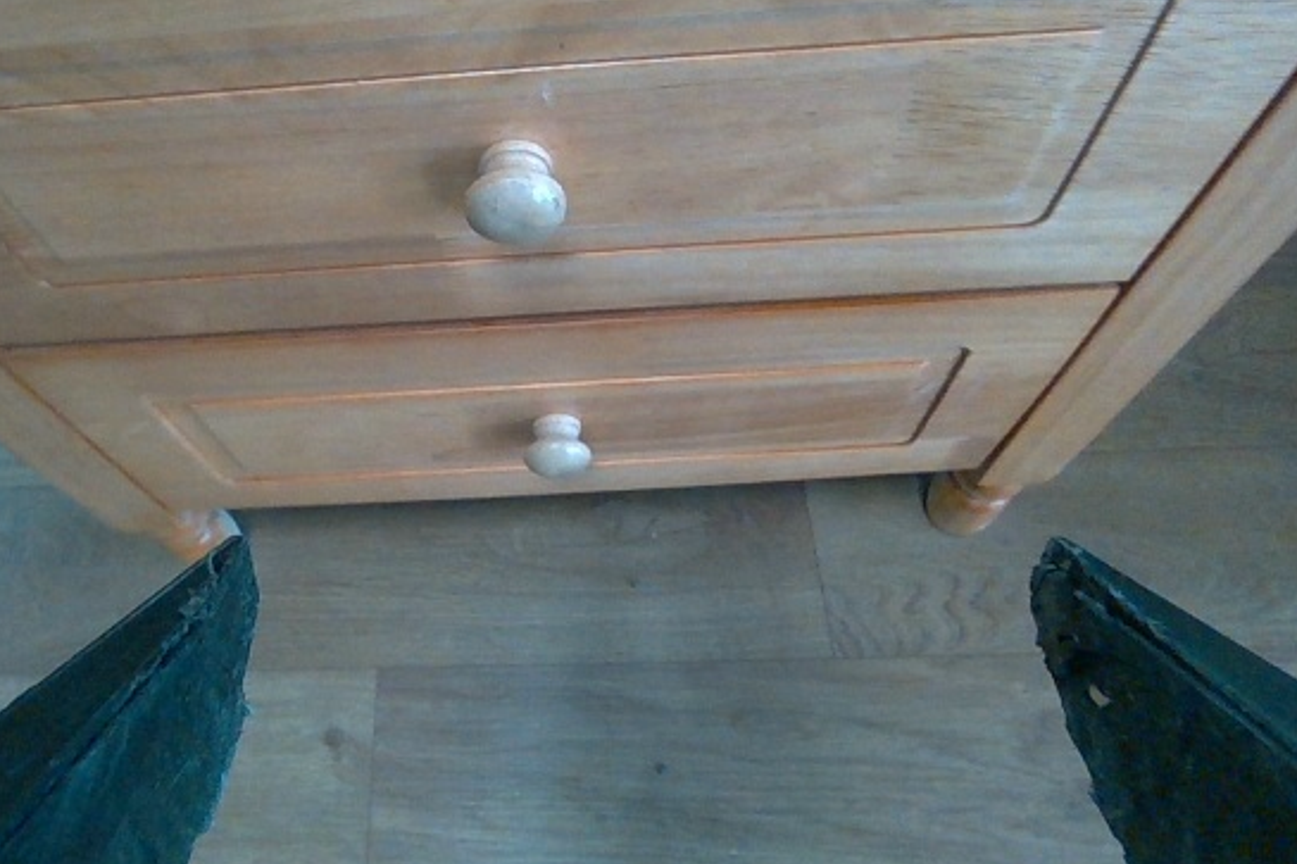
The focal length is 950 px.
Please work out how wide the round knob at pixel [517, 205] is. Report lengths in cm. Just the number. 2.2
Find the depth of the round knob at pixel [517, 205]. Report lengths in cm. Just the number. 22.3
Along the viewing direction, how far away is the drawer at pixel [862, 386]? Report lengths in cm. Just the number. 34.3
